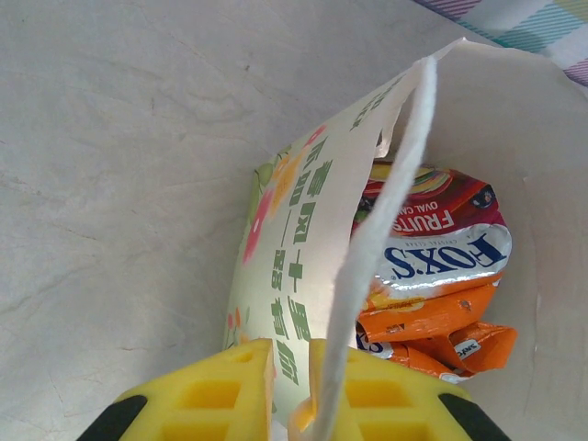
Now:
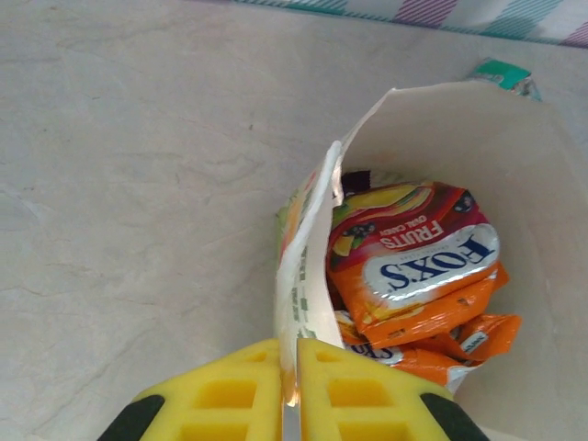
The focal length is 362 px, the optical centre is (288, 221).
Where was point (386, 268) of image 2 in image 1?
[391, 252]
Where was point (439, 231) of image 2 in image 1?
[450, 222]
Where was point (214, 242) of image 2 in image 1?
[181, 185]
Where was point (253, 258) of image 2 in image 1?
[220, 212]
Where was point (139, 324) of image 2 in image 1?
[74, 259]
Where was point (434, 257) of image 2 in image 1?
[441, 250]
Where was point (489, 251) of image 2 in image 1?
[501, 256]
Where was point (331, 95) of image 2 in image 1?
[338, 58]
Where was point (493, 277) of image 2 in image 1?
[496, 284]
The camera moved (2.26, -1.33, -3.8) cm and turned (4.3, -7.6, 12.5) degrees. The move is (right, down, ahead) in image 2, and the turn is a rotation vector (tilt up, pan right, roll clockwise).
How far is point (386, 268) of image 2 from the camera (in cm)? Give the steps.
Same point in image 1: (391, 252)
Lens distortion: small
With the camera's turn undone = (391, 252) rotated by (-4.3, 7.6, -12.5) degrees = (454, 252)
Disparity in x = 454 - 386 = 68 px
Pixels from centre = 454 - 288 = 166 px
Depth = (focal length · move right - pixels from centre · move ahead) / disparity = (362 · 2.26 - 166 · (-3.8)) / 68 = (818.12 - (-630.8)) / 68 = 1448.92 / 68 = 21.3 cm
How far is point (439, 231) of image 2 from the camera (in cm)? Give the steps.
Same point in image 1: (450, 222)
Lens distortion: small
With the camera's turn undone = (450, 222) rotated by (-4.3, 7.6, -12.5) degrees = (510, 207)
Disparity in x = 510 - 439 = 71 px
Pixels from centre = 510 - 288 = 222 px
Depth = (focal length · move right - pixels from centre · move ahead) / disparity = (362 · 2.26 - 222 · (-3.8)) / 71 = (818.12 - (-843.6)) / 71 = 1661.72 / 71 = 23.4 cm
